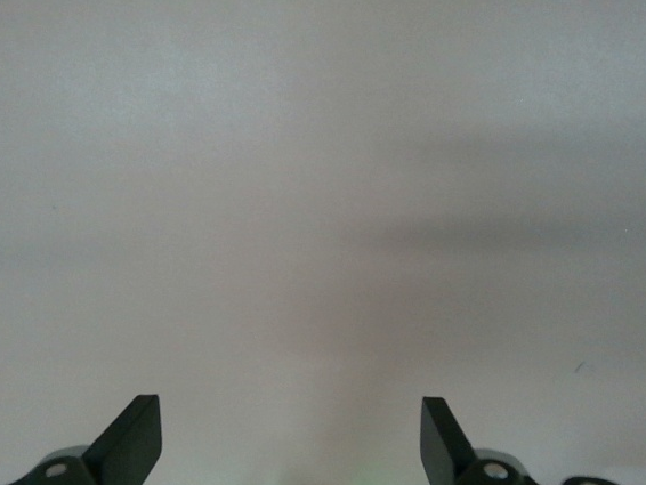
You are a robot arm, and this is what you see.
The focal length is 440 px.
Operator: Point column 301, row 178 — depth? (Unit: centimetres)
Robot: Estimated at 55.5 cm.
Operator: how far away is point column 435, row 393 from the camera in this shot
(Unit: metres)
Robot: Maybe 0.637 m.
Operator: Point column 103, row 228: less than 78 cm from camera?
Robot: yep
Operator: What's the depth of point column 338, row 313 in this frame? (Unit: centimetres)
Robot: The camera is 60.5 cm from point column 338, row 313.
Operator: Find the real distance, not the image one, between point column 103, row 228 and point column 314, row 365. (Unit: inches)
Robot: About 13.5 in, straight-line.
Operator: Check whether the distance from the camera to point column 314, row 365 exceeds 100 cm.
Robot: nope
